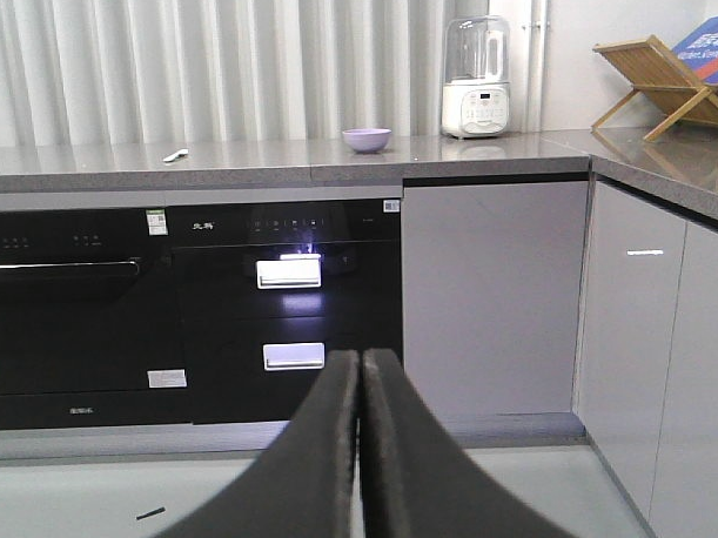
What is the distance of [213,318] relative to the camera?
61.27 inches

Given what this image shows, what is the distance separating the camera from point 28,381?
1.601 metres

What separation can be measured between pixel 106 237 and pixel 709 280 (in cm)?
131.5

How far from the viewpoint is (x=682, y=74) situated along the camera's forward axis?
1490 mm

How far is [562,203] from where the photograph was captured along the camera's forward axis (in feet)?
4.772

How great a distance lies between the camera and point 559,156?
1414 millimetres

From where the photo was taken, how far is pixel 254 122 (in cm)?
202.2

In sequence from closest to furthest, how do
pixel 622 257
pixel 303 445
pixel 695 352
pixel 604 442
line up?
pixel 303 445, pixel 695 352, pixel 622 257, pixel 604 442

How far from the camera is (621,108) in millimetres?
1977

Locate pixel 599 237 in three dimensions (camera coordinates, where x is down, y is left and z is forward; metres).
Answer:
(-0.075, -0.575, 1.399)

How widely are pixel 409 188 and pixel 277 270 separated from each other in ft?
1.309

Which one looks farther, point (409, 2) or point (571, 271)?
point (409, 2)

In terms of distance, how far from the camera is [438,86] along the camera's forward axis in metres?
1.966

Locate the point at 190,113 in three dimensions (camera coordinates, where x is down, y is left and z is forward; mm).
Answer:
(-536, 577, 2004)

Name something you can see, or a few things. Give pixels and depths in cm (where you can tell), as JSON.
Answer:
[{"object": "white blender", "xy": [475, 78], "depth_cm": 183.3}, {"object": "lavender bowl", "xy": [368, 138], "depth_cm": 154.1}, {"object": "small pale spoon", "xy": [174, 156]}]

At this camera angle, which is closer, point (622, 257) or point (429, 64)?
point (622, 257)

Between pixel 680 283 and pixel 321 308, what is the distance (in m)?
0.841

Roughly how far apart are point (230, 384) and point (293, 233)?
0.470 m
